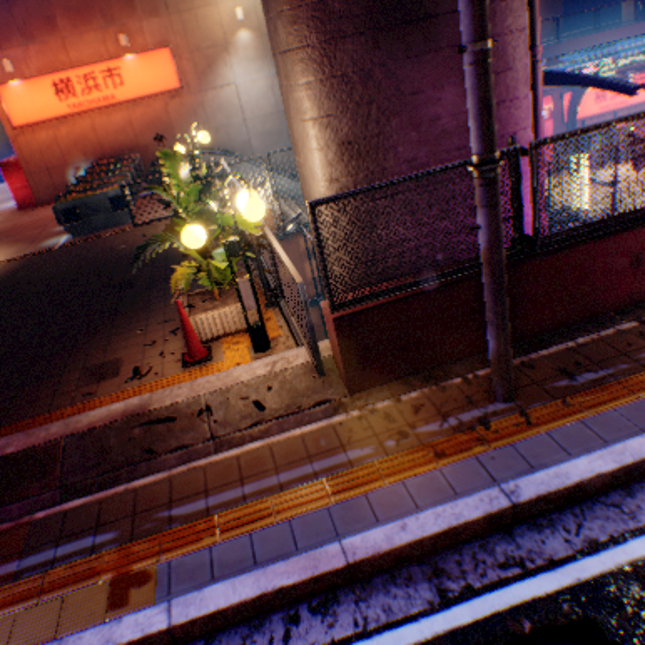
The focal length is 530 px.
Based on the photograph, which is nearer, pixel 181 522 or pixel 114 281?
pixel 181 522

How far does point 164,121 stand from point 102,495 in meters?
19.3

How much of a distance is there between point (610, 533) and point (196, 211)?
571cm

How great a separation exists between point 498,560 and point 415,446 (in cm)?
121

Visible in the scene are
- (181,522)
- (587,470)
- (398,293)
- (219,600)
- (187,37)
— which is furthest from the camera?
(187,37)

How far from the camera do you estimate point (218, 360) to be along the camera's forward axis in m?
6.97

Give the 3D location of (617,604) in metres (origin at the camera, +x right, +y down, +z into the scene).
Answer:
(1.95, 1.86, 3.80)

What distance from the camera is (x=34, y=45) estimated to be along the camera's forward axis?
1903 centimetres

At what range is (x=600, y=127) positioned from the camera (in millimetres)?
5395

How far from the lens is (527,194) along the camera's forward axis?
7.44m

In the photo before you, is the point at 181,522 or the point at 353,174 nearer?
the point at 181,522

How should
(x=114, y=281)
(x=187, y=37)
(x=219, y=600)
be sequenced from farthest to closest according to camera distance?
(x=187, y=37)
(x=114, y=281)
(x=219, y=600)

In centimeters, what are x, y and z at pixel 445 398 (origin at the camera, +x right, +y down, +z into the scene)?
(126, 77, 569)

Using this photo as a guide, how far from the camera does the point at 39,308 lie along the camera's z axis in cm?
1017

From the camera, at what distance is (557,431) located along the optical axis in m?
4.98

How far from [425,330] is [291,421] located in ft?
5.74

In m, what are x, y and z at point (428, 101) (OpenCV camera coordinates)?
(1.30, -2.75, 6.52)

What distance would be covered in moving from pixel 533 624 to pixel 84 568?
11.5 feet

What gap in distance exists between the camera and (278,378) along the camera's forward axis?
20.5 ft

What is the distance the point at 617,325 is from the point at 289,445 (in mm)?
3950

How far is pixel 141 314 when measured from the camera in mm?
8844

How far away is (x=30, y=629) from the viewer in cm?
417

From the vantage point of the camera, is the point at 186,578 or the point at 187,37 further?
the point at 187,37
